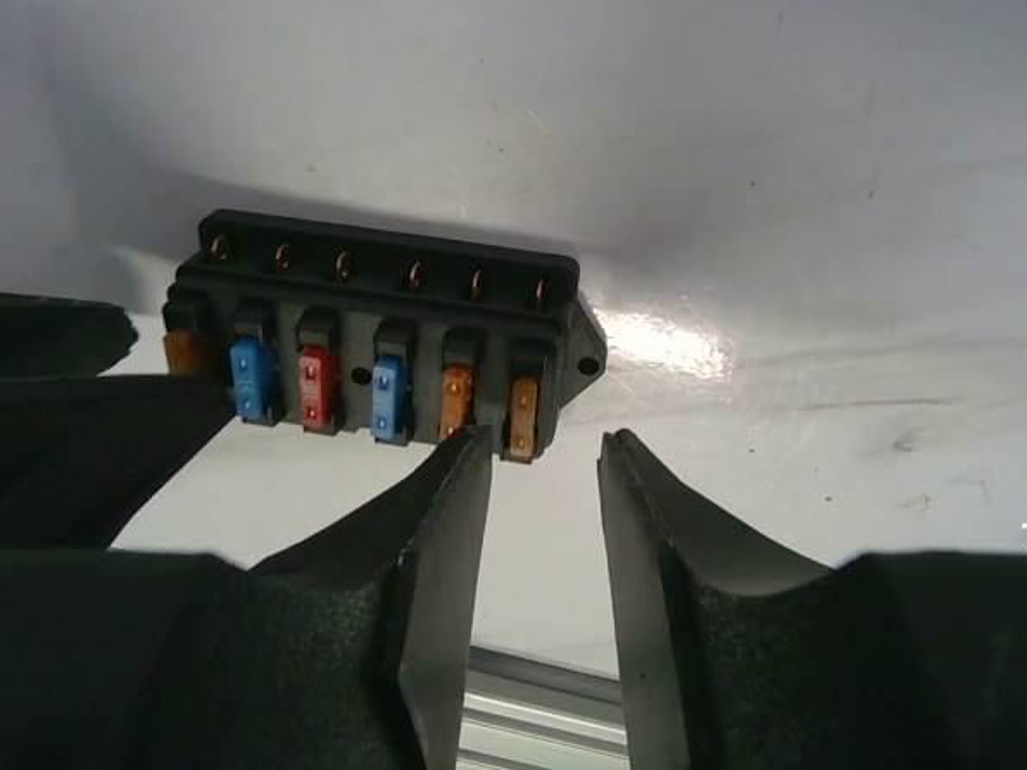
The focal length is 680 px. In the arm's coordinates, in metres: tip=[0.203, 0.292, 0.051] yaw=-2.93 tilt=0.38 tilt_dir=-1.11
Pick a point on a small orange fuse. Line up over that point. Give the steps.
Small orange fuse: pixel (458, 377)
Where the gripper would land: (537, 417)
Offset right in the image ≈ -0.018 m
Offset up in the image ≈ 0.011 m
Image right, in the arm's axes = (cos(yaw), sin(yaw)) = (cos(-2.93), sin(-2.93)) = (-0.978, -0.210)
Image up, in the arm's axes = (-sin(yaw), cos(yaw)) = (0.210, -0.978)
Move = offset right × image right + offset up × image up = -0.018 × (-0.978, -0.210) + 0.011 × (0.210, -0.978) = (0.020, -0.007) m
Target = tip + move = (0.203, 0.292) + (0.020, -0.007) = (0.223, 0.285) m
Length of the move = √(0.020² + (-0.007)²) = 0.021 m
Lined up before moving (within 0.02 m)? 0.021 ≥ 0.02, so no
